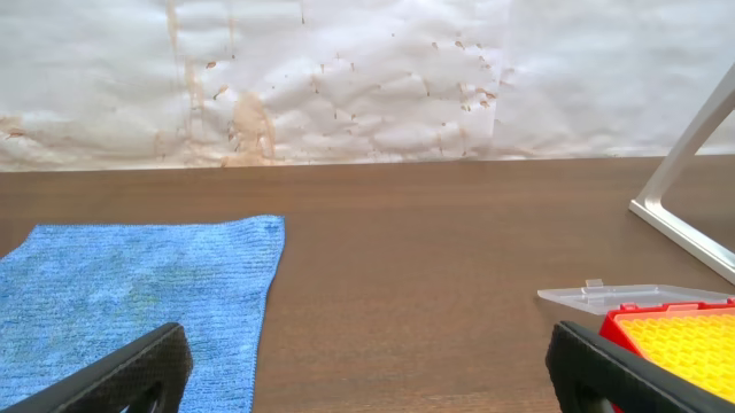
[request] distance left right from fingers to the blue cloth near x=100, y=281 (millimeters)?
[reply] left: 268 mm
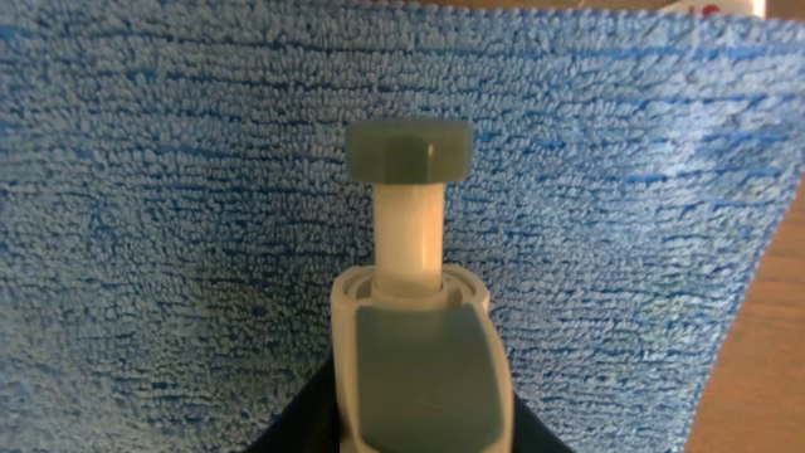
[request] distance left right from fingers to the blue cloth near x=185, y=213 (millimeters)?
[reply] left: 44 mm
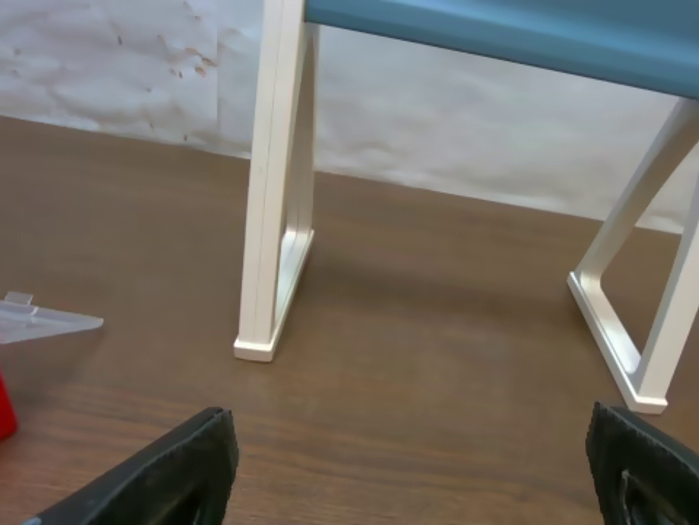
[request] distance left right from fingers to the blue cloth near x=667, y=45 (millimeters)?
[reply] right: 145 mm
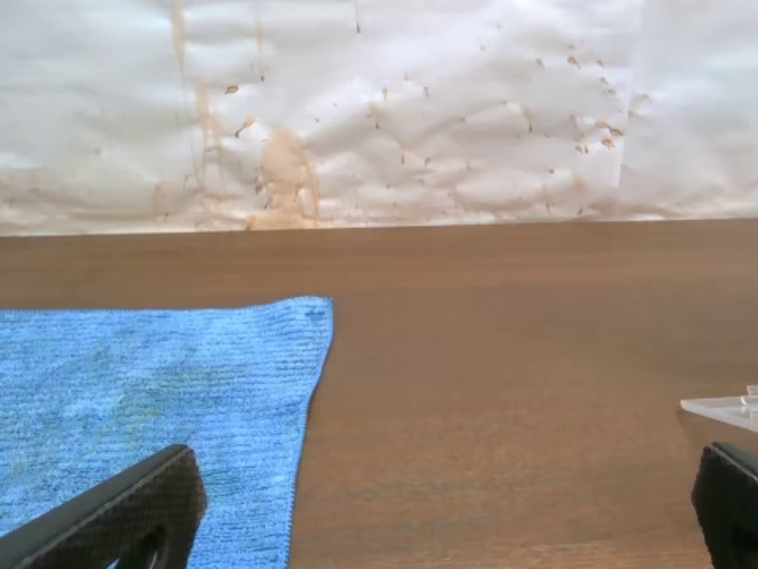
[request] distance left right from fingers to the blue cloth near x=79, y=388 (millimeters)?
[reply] left: 268 mm
